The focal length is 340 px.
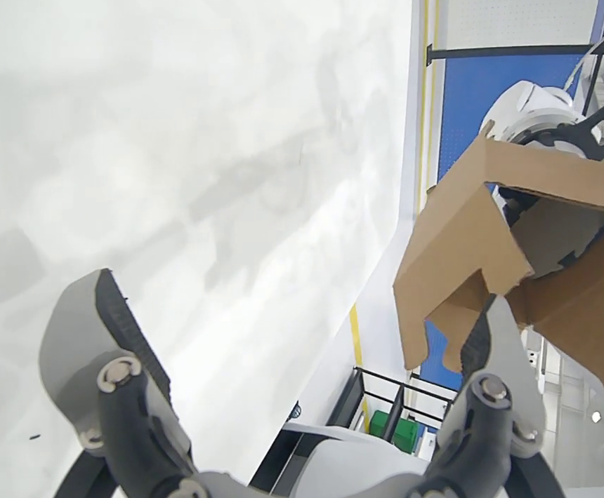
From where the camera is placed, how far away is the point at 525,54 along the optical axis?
2.377 metres

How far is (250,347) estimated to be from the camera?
31.1 centimetres

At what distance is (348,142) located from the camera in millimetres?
404

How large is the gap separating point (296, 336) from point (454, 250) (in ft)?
0.882

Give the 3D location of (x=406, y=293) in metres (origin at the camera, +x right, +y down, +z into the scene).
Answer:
(0.059, 0.025, 0.186)

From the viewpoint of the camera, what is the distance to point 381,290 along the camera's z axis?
2799 mm

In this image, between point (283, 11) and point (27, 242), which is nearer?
point (27, 242)

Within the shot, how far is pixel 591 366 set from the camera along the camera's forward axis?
14.7cm

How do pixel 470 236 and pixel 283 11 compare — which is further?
pixel 283 11

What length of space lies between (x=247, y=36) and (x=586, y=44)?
303.1 cm

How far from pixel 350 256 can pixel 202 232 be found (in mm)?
305

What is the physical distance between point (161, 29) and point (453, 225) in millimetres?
179

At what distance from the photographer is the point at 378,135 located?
1.613ft

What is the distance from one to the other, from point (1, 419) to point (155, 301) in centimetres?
9.2

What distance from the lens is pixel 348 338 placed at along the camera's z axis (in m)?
2.315

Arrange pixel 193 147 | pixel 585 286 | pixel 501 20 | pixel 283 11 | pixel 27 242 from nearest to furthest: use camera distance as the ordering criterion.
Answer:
1. pixel 27 242
2. pixel 585 286
3. pixel 193 147
4. pixel 283 11
5. pixel 501 20

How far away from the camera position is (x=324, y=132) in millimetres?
352

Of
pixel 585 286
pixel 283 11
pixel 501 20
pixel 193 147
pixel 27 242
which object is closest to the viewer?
pixel 27 242

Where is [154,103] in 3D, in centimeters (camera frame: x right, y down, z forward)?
(-7.8, -7.7, 18.5)

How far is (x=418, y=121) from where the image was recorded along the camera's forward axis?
9.718 feet

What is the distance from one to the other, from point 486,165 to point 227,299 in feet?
0.653

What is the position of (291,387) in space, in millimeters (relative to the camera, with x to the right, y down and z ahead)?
(-13, 178, 419)

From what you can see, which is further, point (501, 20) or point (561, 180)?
point (501, 20)
